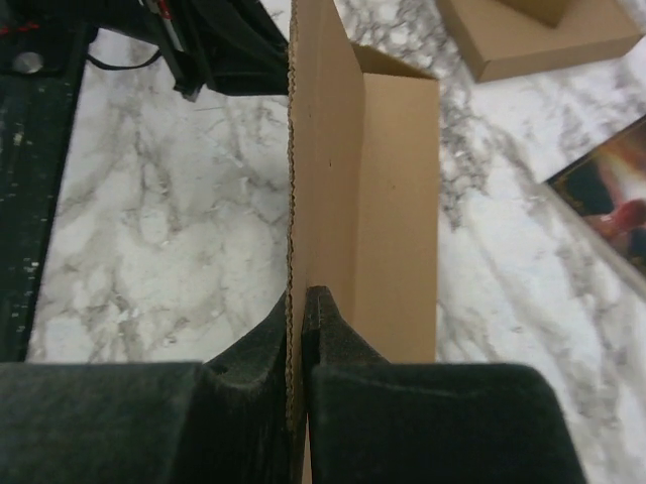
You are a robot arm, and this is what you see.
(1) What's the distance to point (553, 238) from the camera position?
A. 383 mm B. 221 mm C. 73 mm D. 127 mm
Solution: A. 383 mm
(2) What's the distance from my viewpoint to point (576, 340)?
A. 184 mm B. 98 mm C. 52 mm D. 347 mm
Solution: D. 347 mm
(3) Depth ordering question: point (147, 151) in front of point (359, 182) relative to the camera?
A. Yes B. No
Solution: B. No
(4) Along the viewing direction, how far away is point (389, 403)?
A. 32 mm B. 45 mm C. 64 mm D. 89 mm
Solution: A. 32 mm
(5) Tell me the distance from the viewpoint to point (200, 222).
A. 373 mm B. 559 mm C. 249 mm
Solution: A. 373 mm
